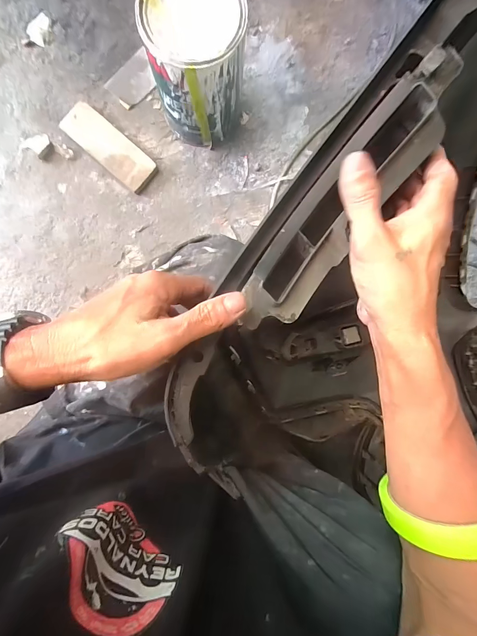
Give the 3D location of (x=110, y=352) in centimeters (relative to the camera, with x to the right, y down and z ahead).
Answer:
(-7.7, 2.1, 18.0)

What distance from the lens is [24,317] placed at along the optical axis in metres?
0.20

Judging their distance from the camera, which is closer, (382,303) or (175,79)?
(382,303)

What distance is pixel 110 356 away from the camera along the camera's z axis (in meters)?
0.18

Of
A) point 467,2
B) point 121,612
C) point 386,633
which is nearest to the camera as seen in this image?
point 121,612

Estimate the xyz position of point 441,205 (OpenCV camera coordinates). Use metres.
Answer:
(0.142, -0.079, 0.211)

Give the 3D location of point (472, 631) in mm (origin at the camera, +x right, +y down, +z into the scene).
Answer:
(165, 221, 213)

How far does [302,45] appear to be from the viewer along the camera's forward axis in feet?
2.12

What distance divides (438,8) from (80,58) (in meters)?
0.73

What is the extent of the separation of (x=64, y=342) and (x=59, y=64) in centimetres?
76.5

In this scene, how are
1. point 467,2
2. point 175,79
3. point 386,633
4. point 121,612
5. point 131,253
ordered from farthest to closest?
point 131,253 → point 175,79 → point 386,633 → point 467,2 → point 121,612

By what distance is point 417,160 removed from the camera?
0.23 meters

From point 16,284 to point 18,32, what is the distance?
52.0 centimetres

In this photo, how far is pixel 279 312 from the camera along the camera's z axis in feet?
0.80

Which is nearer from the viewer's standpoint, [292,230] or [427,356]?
[427,356]

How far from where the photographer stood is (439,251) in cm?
20.4

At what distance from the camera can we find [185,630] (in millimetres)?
166

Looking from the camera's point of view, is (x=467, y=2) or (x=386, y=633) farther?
(x=386, y=633)

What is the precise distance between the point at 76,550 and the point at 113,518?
3.9cm

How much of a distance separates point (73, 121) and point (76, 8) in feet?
0.78

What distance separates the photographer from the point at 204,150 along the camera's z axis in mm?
643

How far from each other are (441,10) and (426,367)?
23.5 centimetres

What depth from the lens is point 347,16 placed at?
650 millimetres
